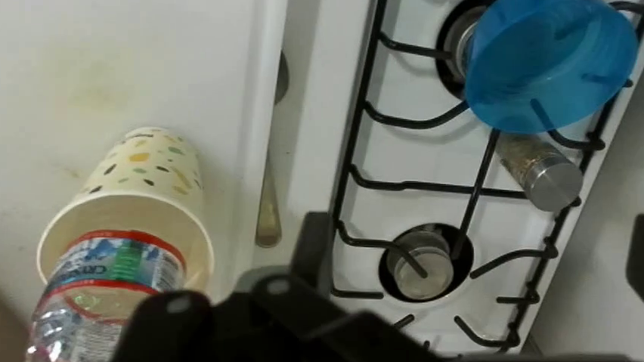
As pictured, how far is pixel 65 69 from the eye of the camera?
36.7 centimetres

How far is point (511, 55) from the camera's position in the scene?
403 mm

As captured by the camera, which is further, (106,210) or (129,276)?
(106,210)

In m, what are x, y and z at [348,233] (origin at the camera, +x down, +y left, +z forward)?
(0.049, -0.026, 0.526)

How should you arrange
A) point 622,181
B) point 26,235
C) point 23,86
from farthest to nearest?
point 622,181 > point 26,235 > point 23,86

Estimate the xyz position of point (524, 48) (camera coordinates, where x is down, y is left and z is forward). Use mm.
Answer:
(-100, -152, 404)

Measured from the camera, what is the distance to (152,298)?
0.113 meters

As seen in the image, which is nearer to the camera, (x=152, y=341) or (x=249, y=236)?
(x=152, y=341)

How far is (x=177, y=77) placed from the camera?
0.379 metres

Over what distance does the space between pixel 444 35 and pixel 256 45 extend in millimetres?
165

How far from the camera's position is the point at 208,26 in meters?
0.365

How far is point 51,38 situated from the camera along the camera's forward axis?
35.7 cm

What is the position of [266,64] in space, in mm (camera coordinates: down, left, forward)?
(-79, 37, 382)

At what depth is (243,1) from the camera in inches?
14.21

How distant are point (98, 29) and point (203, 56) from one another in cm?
6.3

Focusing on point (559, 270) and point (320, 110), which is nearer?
point (320, 110)

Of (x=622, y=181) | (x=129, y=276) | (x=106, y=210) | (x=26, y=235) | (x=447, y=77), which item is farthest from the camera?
(x=622, y=181)

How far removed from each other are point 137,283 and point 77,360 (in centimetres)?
4.1

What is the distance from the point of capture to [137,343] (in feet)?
0.329

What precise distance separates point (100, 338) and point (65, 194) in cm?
19.5

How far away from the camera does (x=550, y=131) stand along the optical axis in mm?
477

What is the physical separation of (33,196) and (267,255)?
0.623ft

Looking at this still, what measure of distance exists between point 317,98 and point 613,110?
27.2 centimetres
